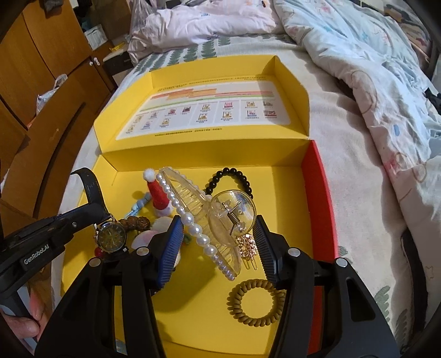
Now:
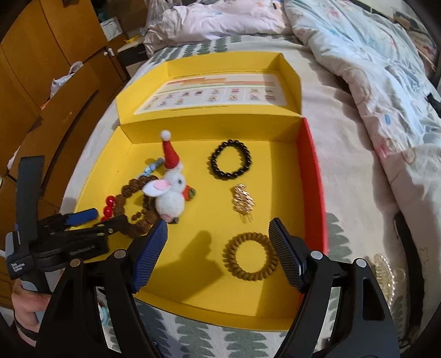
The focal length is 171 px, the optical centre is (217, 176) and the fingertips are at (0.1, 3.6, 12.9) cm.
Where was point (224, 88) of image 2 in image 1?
[216, 103]
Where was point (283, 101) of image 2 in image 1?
[285, 118]
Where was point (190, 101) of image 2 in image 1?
[178, 122]
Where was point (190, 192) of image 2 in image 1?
[186, 238]
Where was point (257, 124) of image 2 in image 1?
[257, 150]
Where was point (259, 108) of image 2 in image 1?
[259, 130]
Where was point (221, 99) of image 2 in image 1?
[213, 118]
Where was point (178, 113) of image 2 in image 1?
[164, 139]
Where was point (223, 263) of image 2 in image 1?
[228, 311]
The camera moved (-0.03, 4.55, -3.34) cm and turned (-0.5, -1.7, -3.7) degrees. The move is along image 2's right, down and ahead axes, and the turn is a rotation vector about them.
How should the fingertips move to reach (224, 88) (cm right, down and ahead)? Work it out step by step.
Same point in image 1: (216, 103)
Lens distortion: too large to triangulate
Estimated depth ≈ 29.9 cm
Right of the camera ≈ 1.3 cm
Down from the camera ≈ -17.0 cm
Offset = (right, down, depth) − fingertips = (1.3, -17.0, 29.9) − (0.1, 3.6, 12.9) = (1.2, -20.6, 17.0) cm
Between the fingers? no
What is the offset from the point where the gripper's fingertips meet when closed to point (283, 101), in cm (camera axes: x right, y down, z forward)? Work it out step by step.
Same point in image 1: (285, 118)
Lens distortion: too large to triangulate
Estimated depth ≈ 24.2 cm
Right of the camera ≈ 10.6 cm
Down from the camera ≈ -12.1 cm
Offset = (right, down, depth) − fingertips = (10.6, -12.1, 24.2) − (0.1, 3.6, 12.9) = (10.5, -15.7, 11.3) cm
Between the fingers? no
